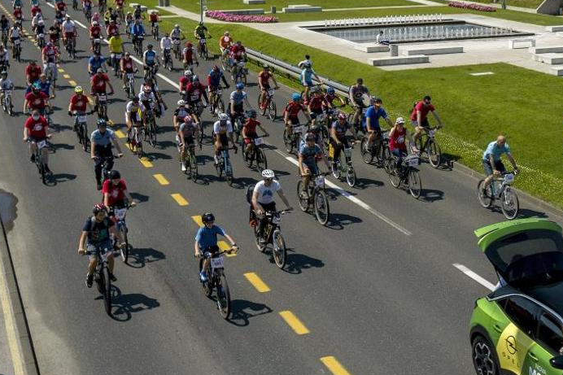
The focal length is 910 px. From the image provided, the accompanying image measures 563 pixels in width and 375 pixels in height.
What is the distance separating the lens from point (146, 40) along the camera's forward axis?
161 feet

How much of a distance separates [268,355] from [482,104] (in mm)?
19613

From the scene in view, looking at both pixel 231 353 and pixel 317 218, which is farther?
pixel 317 218

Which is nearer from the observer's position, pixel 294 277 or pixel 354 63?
pixel 294 277

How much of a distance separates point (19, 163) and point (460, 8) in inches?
1712

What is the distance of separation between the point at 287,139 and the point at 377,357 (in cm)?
1293

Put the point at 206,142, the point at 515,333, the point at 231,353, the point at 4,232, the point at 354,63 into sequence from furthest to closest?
the point at 354,63
the point at 206,142
the point at 4,232
the point at 231,353
the point at 515,333

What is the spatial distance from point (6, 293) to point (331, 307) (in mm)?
5485

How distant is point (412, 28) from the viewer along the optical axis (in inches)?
2066

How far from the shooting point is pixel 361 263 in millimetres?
16981

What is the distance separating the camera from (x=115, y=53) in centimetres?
3641

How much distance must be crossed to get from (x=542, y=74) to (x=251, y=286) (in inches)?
933

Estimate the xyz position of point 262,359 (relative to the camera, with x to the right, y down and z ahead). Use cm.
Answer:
(-23, 243, 1346)

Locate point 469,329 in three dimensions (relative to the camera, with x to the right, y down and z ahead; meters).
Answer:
(2.81, 2.12, 13.64)

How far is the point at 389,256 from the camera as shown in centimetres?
1728

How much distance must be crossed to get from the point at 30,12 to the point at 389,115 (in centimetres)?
3811

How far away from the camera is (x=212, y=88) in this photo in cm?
2985

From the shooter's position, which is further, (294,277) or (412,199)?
(412,199)

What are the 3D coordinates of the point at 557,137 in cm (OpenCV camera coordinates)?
(824, -145, 2650)

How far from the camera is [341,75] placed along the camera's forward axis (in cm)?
3782

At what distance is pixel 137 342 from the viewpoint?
14.4 meters

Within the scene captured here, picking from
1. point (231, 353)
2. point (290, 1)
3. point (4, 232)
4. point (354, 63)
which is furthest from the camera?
point (290, 1)

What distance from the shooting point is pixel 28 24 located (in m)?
56.6
